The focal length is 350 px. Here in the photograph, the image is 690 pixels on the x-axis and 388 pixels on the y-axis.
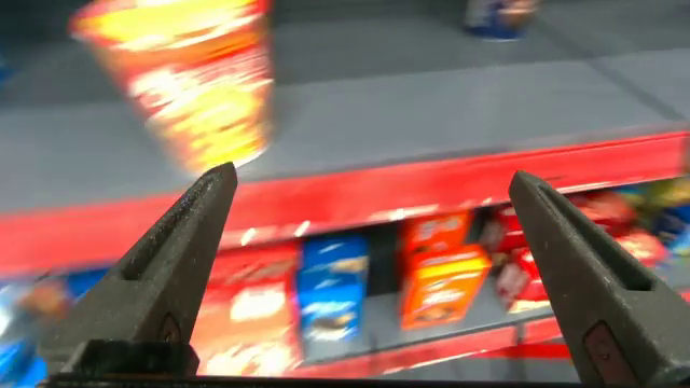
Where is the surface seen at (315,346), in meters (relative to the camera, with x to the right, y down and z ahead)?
(-0.046, 0.241, 0.567)

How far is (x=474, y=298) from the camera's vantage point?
622 mm

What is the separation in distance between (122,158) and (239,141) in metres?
0.103

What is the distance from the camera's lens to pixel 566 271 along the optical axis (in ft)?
0.300

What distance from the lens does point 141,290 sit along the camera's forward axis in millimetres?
75

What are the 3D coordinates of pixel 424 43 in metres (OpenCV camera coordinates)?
(0.092, -0.174, 0.408)

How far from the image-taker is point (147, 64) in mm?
198

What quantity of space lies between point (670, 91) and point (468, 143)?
245mm

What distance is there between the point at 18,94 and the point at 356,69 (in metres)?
0.337

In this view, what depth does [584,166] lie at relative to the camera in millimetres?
296

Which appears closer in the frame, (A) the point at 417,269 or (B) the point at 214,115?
(B) the point at 214,115

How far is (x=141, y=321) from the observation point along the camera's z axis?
69 mm

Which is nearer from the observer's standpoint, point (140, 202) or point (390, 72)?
point (140, 202)

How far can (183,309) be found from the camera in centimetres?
8.7

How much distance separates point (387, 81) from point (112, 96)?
10.53 inches

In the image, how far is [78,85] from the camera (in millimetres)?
360

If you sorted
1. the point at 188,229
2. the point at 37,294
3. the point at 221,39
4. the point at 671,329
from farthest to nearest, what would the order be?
the point at 37,294 → the point at 221,39 → the point at 188,229 → the point at 671,329
